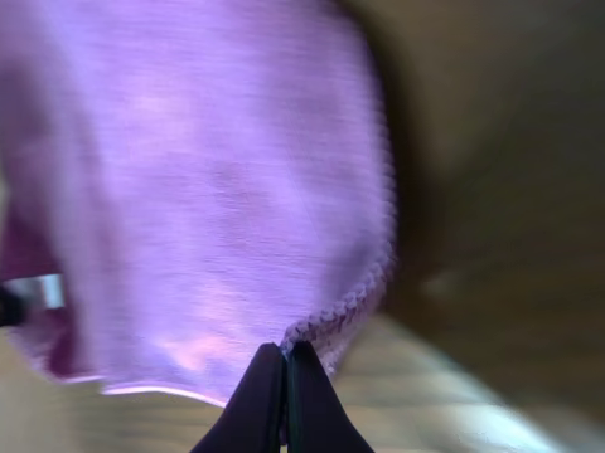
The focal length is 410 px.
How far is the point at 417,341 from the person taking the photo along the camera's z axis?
10.5 centimetres

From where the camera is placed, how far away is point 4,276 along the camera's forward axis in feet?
0.763

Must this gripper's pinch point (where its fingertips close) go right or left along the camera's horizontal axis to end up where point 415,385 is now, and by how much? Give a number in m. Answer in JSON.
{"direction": "right", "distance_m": 0.034}

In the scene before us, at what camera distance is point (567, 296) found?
8.3cm

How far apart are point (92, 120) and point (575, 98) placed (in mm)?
186

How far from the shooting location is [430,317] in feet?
0.335

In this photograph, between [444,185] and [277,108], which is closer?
[444,185]

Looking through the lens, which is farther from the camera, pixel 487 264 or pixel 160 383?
pixel 160 383

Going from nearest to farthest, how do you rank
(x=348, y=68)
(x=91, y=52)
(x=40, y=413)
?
(x=348, y=68) → (x=91, y=52) → (x=40, y=413)

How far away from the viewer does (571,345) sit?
0.275 feet

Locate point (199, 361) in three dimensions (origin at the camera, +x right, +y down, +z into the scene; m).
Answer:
(-0.042, 0.056, 0.166)

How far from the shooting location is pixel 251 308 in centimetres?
14.2

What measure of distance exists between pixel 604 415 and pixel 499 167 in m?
0.052

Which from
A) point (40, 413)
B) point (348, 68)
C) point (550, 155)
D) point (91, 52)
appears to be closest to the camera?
point (550, 155)

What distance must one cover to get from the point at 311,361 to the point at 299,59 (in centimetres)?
8.1

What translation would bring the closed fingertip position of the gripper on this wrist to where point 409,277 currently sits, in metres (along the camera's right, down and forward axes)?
(0.032, -0.022, 0.010)

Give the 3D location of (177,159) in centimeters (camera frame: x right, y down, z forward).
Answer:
(-4.8, -2.6, 15.3)

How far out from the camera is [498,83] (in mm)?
85

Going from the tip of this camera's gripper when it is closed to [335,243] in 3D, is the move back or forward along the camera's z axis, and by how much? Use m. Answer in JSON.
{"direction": "forward", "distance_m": 0.022}

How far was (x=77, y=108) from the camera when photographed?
7.58 inches

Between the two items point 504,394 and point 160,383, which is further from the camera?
point 160,383

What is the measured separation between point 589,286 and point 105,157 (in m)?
0.185

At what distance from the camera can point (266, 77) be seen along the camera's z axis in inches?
4.78

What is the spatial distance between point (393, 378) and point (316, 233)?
4.5cm

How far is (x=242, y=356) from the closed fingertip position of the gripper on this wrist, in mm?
58

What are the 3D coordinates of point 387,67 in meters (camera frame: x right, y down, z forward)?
(0.021, -0.039, 0.100)

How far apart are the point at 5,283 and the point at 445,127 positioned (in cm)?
25.5
